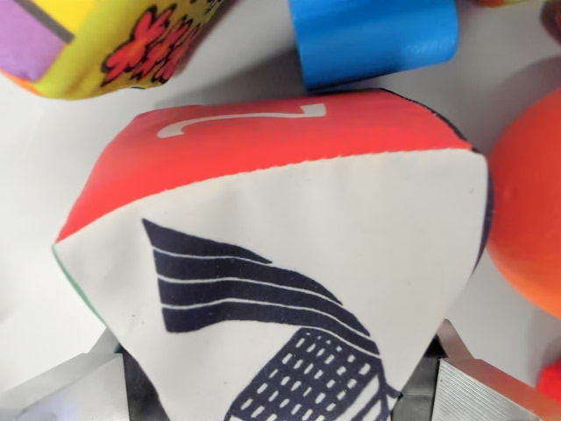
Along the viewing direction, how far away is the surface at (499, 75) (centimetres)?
14.8cm, roughly.
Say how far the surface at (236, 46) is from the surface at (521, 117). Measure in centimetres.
approx 8.9cm
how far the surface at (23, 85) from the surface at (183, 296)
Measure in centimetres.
Best guess: 4.4cm.
